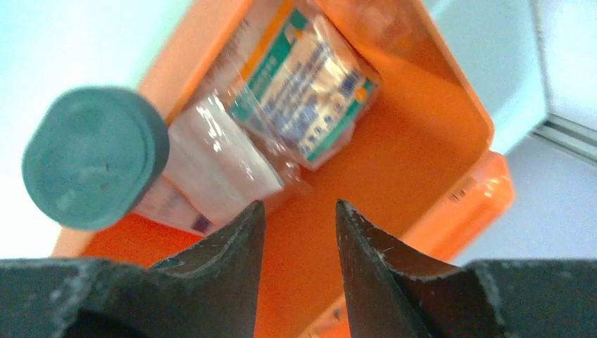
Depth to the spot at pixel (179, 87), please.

3.9 inches

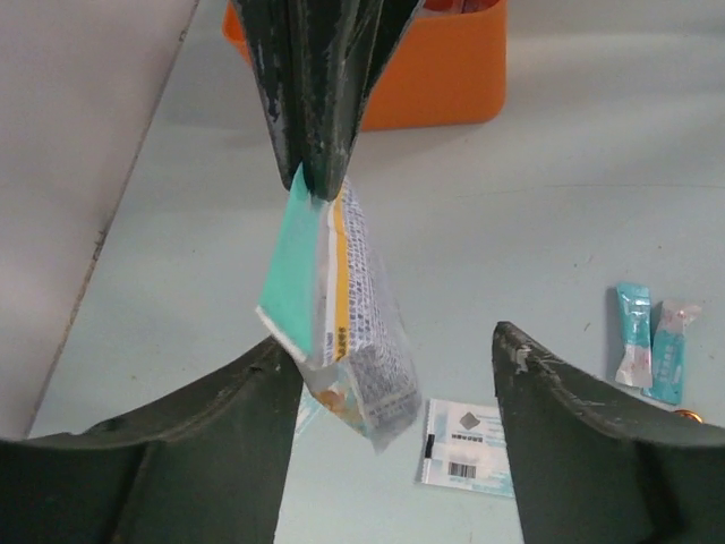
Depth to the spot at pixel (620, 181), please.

15.0 inches

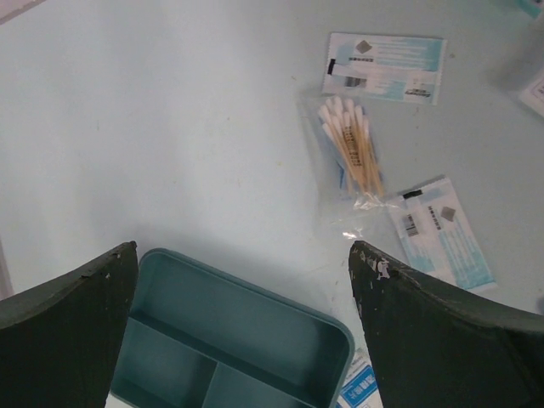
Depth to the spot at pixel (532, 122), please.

13.0 inches

